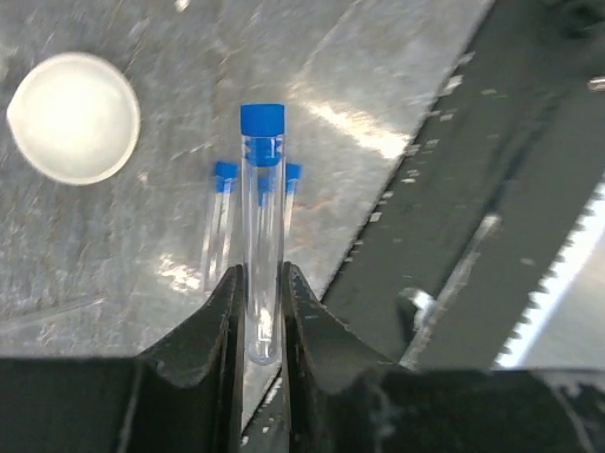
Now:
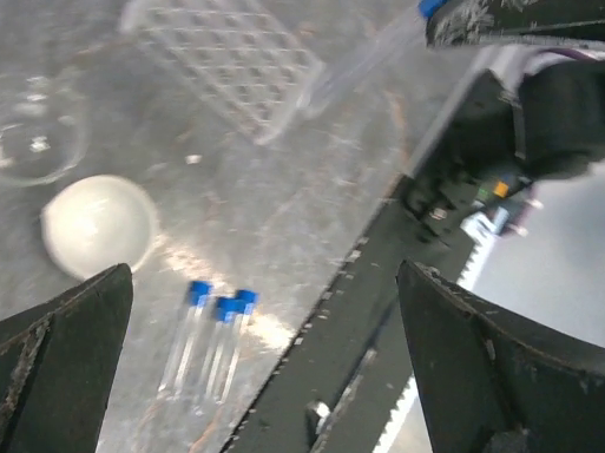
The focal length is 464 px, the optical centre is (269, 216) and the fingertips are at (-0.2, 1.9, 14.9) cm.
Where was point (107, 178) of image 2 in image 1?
[64, 58]
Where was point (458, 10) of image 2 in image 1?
out of view
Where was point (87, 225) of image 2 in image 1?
[62, 123]
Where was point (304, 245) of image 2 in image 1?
[368, 86]
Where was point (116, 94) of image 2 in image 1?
out of view
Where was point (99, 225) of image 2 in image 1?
[75, 120]
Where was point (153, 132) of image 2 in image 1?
out of view
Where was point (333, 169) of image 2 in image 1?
out of view
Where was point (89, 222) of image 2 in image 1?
[62, 119]
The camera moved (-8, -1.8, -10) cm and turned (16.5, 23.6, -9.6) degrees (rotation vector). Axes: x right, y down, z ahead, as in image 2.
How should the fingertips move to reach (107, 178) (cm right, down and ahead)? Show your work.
Match in image 1: (64, 58)
Lens distortion: small
With the camera's turn undone = (64, 58) rotated by (-16.5, -23.6, 9.6) degrees = (-174, 116)
Shift in x = -174 - 107 = -281 px
Pixels from centre = -174 - 269 = -443 px
Depth = (focal length * move right - pixels from centre * move ahead) / shift = (464 * (-8) - (-443) * (-10)) / (-281) = (-3712 - 4430) / (-281) = -8142 / (-281) = 29.0 cm
Right of the camera = (x - centre x) * depth / focal length = (107 - 269) * 29.0 / 464 = -10.1 cm
Down from the camera = (y - centre y) * depth / focal length = (178 - 216) * 29.0 / 464 = -2.4 cm
Offset = (right, down, depth) - fingertips = (-10.1, -2.4, 29.0) - (-0.2, 1.9, 14.9) = (-9.9, -4.3, 14.1) cm
Would the fingertips close on that exact spot? no
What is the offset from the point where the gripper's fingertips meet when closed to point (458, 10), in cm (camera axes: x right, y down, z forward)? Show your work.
Match in image 1: out of view, so can't triangulate
Depth ≈ 15.6 cm
Right of the camera = (x - centre x) * depth / focal length = (458 - 269) * 15.6 / 464 = 6.4 cm
Down from the camera = (y - centre y) * depth / focal length = (10 - 216) * 15.6 / 464 = -6.9 cm
Offset = (right, down, depth) - fingertips = (6.4, -6.9, 15.6) - (-0.2, 1.9, 14.9) = (6.6, -8.8, 0.7) cm
Would the fingertips close on that exact spot? no
